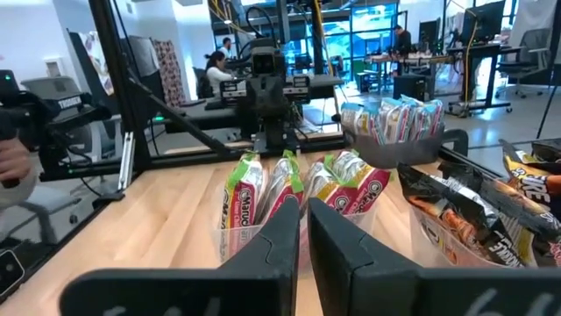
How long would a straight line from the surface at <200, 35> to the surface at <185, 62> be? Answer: About 0.467 m, straight-line.
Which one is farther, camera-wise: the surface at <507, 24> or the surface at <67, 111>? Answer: I'd go with the surface at <507, 24>.
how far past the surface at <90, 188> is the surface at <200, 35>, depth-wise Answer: Roughly 3.613 m.
